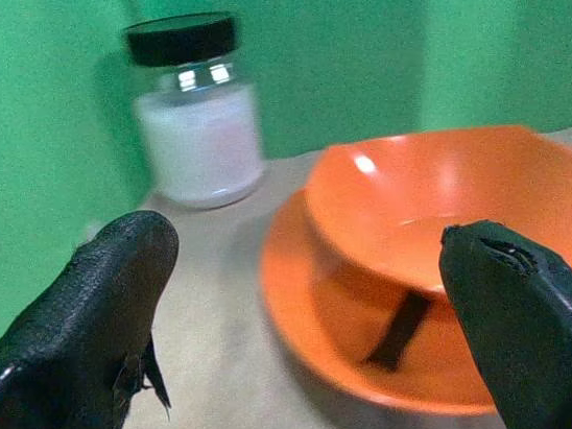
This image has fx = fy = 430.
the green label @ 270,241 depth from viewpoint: no green label in view
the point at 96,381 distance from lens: 2.6 inches
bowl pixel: 449,206
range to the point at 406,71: 16.2 inches
